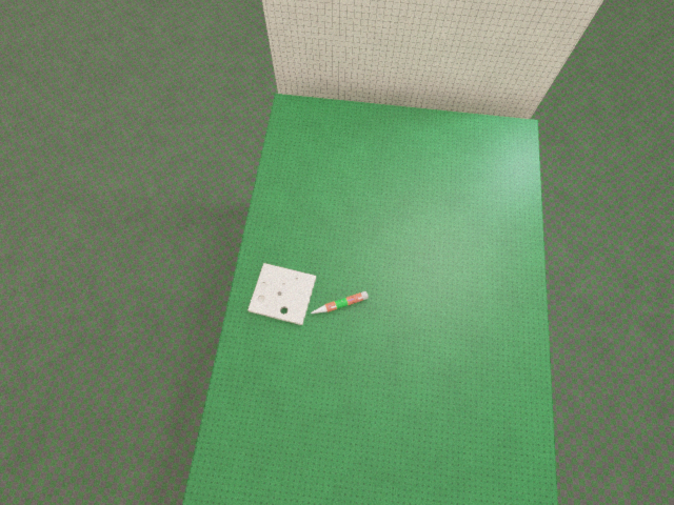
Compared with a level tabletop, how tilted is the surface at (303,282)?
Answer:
roughly 1 deg
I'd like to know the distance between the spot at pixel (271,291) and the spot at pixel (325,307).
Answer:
roughly 0.102 m
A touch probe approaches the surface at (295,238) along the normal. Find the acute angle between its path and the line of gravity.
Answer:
roughly 0 deg
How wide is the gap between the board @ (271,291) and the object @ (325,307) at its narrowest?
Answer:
roughly 0.009 m
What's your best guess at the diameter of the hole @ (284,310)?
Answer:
roughly 0.015 m
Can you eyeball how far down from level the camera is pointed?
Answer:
roughly 68 deg
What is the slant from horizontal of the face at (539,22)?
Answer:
roughly 90 deg
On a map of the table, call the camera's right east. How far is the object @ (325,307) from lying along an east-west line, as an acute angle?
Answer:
roughly 19 deg
